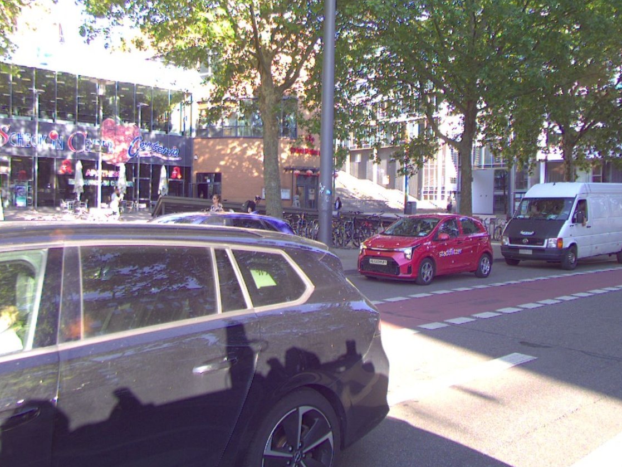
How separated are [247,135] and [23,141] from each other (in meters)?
16.7

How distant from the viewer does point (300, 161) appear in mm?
45448

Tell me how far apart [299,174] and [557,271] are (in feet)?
126

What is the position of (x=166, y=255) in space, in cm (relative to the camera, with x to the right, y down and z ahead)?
(-71, 10, 267)

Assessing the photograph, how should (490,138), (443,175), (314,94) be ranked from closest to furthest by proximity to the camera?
(314,94)
(490,138)
(443,175)

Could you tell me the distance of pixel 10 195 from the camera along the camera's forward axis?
3694 cm

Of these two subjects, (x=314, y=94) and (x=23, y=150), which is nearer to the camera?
(x=314, y=94)

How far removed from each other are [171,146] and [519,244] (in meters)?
33.8

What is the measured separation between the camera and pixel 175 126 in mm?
46788

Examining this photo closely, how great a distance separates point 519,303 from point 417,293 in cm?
173

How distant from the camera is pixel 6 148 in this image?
36.2 metres

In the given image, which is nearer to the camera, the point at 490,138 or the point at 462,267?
the point at 462,267

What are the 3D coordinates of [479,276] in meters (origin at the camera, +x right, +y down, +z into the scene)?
(3.91, 0.94, 13.28)

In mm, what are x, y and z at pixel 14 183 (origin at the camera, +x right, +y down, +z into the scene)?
(-20667, -3341, 37085)

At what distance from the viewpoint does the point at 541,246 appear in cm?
1590

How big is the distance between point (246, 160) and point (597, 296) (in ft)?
119

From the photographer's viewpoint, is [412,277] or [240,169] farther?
[240,169]

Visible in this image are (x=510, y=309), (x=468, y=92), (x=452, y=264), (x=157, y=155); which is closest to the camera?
(x=510, y=309)

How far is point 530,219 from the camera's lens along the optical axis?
1646 centimetres

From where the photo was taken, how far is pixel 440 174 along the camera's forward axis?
71.5 meters

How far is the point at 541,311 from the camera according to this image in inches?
347

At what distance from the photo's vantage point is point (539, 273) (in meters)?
14.1

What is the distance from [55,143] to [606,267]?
3538 cm
